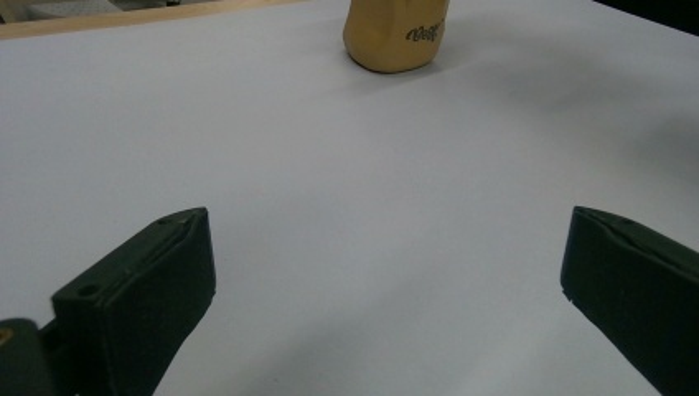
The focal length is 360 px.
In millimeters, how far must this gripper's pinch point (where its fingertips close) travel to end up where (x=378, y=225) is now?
69

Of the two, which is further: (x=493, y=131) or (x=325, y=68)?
(x=325, y=68)

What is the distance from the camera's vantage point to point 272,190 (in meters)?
0.192

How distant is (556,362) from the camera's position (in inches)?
5.52

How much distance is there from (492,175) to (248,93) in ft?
0.578

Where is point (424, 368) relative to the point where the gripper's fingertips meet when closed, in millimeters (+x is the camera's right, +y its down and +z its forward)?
(18, 57, 20)

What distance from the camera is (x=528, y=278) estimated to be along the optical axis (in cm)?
16.8

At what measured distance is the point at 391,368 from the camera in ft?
0.436

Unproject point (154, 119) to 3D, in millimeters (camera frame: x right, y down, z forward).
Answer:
(-125, -50, 226)

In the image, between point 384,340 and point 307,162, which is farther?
point 307,162

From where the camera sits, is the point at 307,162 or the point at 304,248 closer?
the point at 304,248

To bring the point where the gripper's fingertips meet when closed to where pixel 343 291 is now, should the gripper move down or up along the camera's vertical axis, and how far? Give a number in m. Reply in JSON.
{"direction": "down", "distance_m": 0.033}

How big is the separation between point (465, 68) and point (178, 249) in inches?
12.30

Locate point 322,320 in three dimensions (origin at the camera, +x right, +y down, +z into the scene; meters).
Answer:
(-0.011, 0.049, 0.144)

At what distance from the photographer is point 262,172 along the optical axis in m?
0.201

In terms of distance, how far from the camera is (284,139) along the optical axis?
224 mm

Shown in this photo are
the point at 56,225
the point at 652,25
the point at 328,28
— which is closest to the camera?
the point at 56,225

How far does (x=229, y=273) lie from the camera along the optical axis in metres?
0.155

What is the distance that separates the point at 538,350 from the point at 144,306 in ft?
0.473

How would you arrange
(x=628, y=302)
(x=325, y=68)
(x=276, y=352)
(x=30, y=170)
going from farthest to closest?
(x=325, y=68) → (x=30, y=170) → (x=276, y=352) → (x=628, y=302)

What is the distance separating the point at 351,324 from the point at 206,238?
82 mm

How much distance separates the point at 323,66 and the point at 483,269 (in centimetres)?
21.0

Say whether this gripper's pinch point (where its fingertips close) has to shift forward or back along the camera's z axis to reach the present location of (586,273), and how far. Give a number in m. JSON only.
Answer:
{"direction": "back", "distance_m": 0.034}

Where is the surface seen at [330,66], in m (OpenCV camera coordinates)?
(-0.016, -0.110, 0.298)

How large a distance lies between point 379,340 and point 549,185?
0.488 feet

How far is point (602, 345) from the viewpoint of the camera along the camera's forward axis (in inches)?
5.78

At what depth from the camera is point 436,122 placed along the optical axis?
0.834 ft
